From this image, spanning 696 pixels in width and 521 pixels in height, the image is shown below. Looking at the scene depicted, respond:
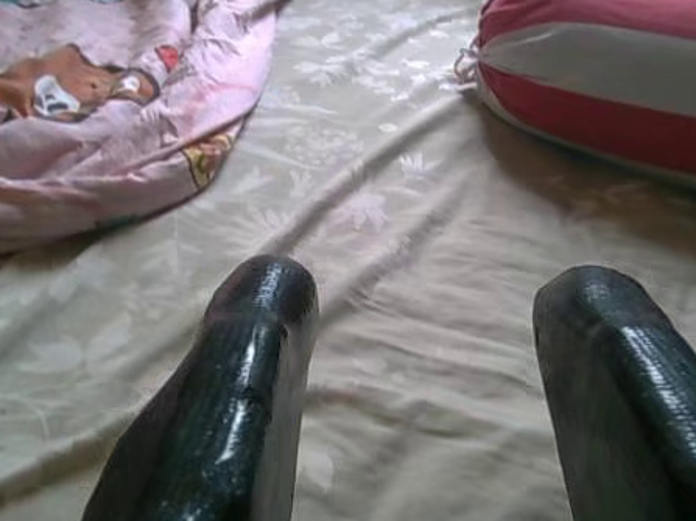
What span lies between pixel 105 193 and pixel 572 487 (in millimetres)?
523

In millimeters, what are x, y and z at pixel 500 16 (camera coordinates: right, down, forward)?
(181, -291, 736)

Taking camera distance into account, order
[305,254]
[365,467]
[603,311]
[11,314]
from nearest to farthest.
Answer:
[603,311]
[365,467]
[11,314]
[305,254]

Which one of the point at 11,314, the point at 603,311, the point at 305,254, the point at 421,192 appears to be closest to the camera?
the point at 603,311

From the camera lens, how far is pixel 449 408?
460mm

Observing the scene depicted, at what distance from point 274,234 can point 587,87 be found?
38.6 cm

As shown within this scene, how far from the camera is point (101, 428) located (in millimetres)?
417

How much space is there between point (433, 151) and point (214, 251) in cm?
30.3

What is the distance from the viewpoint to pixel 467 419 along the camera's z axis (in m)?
0.454

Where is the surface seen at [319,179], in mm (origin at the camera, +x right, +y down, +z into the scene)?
(-30, -85, 661)

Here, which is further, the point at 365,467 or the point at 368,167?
the point at 368,167

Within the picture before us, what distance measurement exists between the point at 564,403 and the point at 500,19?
0.729 m

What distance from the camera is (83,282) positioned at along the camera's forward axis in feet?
1.689

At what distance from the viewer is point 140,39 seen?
802 mm

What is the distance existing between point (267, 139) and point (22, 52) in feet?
1.033

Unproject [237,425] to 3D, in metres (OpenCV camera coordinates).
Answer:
(-0.011, 0.016, 0.062)

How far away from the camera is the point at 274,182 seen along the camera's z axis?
2.127 ft

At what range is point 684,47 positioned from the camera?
636mm

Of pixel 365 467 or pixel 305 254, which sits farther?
pixel 305 254

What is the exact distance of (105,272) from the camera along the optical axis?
0.525m

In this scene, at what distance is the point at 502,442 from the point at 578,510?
14.77 inches

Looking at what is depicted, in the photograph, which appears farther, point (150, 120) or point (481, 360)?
point (150, 120)

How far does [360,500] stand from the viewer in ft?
1.320
